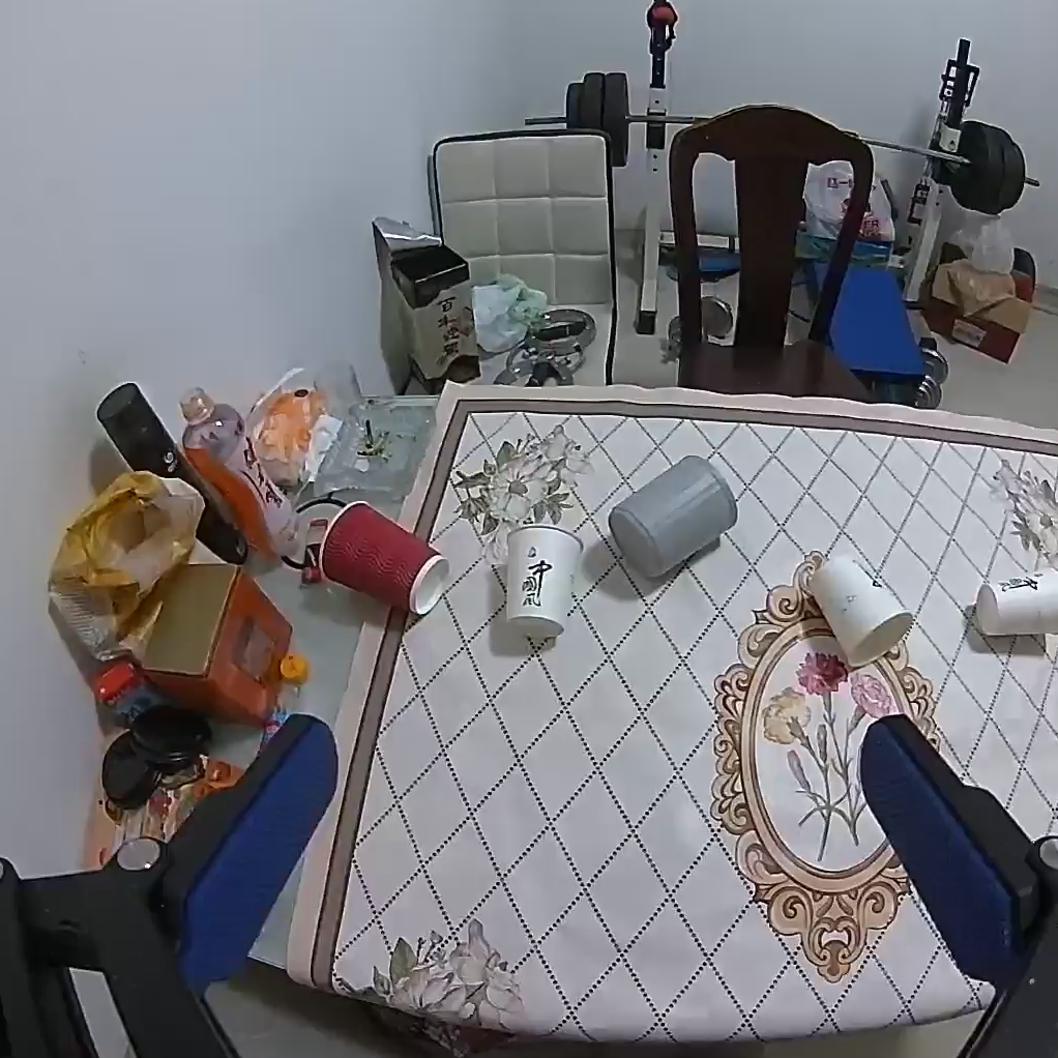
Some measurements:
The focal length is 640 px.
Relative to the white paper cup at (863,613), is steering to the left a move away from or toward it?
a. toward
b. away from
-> b
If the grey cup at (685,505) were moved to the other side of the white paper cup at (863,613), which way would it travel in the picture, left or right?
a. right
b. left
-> a
